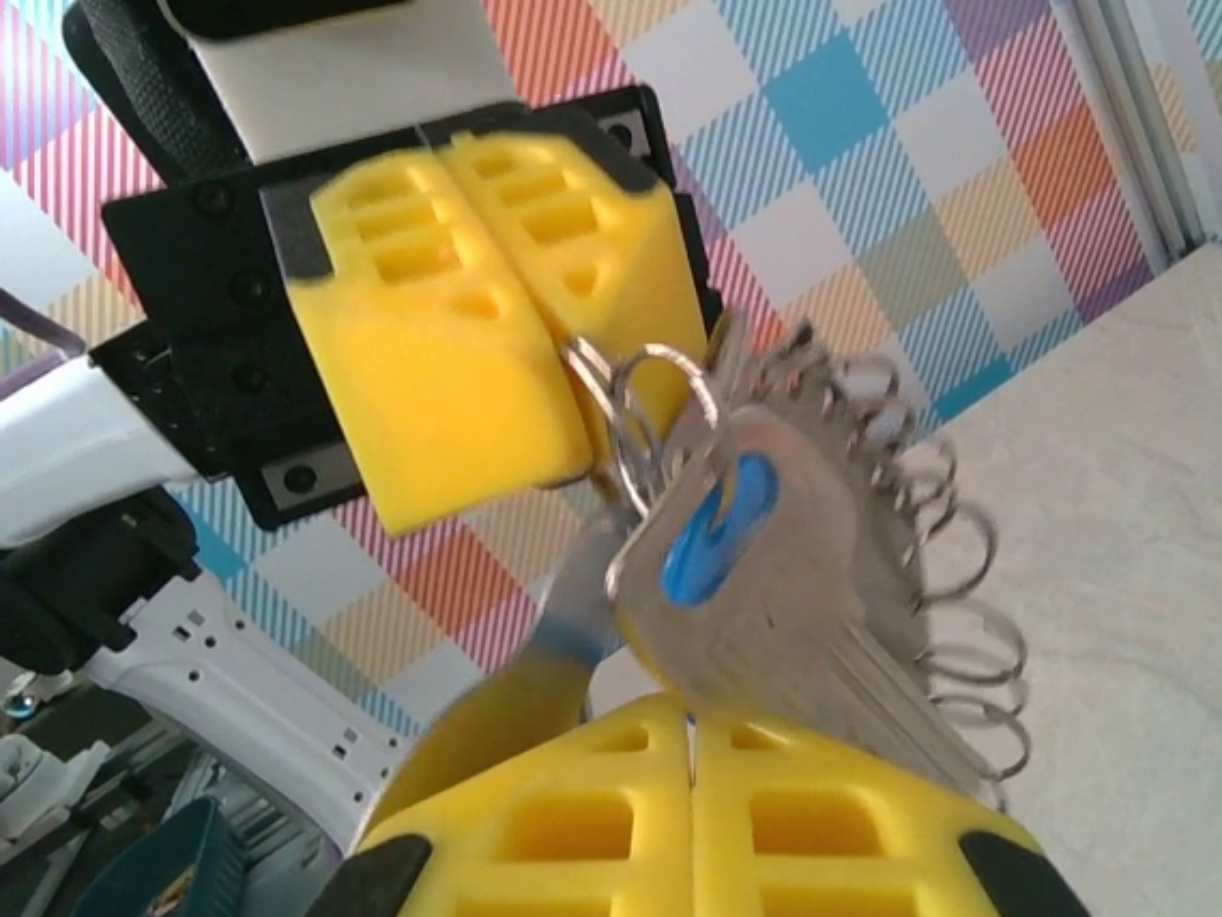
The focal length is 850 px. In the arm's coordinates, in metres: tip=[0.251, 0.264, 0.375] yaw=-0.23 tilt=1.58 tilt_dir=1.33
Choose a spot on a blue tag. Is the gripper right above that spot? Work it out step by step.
Blue tag: pixel (709, 548)
Going straight down, the gripper lands at: (690, 741)
Offset right in the image ≈ 0.011 m
Offset up in the image ≈ 0.010 m
Image right, in the arm's axes = (cos(yaw), sin(yaw)) = (cos(-0.23), sin(-0.23)) = (0.974, -0.228)
Image up, in the arm's axes = (-sin(yaw), cos(yaw)) = (0.228, 0.974)
Move = offset right * image right + offset up * image up = 0.011 * (0.974, -0.228) + 0.010 * (0.228, 0.974) = (0.013, 0.007) m
Target = tip + move = (0.251, 0.264) + (0.013, 0.007) = (0.264, 0.271) m
Distance to move = sqrt(0.013^2 + 0.007^2) = 0.015 m
Lined up (within 0.02 m)? 0.015 < 0.02, so yes
